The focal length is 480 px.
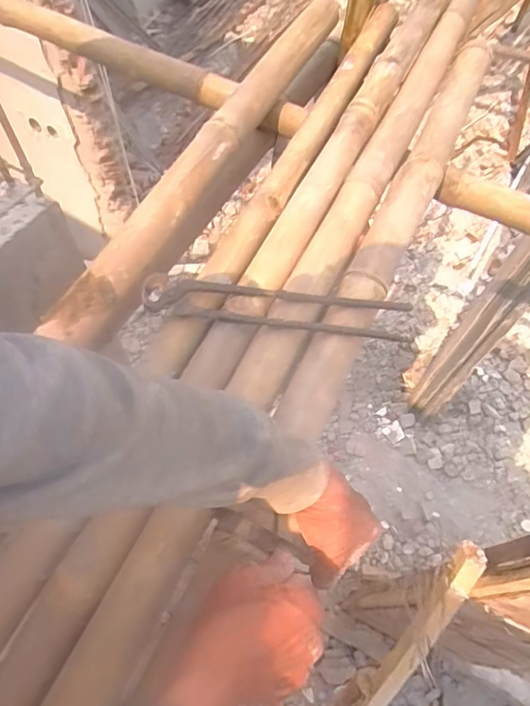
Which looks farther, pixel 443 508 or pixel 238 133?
pixel 443 508

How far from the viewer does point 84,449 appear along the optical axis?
271mm

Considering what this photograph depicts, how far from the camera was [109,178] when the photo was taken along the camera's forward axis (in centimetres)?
217.3

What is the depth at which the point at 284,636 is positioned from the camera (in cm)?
34.2

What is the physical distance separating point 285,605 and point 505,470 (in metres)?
2.386

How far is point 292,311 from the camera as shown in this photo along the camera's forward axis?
0.570 m

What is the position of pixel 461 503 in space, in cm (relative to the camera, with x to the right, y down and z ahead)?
(94.5, 72.7, 232.2)

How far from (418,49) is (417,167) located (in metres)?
0.246

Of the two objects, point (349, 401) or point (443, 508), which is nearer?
point (443, 508)

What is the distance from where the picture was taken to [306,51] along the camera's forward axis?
830mm

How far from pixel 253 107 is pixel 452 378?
5.673ft

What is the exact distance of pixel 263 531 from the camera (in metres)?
0.458

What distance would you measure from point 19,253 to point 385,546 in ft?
6.925

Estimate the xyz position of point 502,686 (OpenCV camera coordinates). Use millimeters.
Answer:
(923, 1294, 1870)

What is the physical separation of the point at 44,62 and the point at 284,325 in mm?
1528

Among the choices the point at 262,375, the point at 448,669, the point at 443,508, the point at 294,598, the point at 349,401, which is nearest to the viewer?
the point at 294,598

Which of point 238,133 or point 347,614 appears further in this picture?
point 347,614

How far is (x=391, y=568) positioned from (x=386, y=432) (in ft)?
2.147

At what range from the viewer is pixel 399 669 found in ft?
3.568

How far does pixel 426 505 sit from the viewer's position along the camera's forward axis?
233.3 cm

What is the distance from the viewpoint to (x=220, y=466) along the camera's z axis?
1.093 ft

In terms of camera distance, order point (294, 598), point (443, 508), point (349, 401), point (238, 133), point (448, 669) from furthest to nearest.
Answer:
point (349, 401)
point (443, 508)
point (448, 669)
point (238, 133)
point (294, 598)

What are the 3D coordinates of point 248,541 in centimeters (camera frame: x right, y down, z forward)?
(-1.6, 17.7, 45.2)
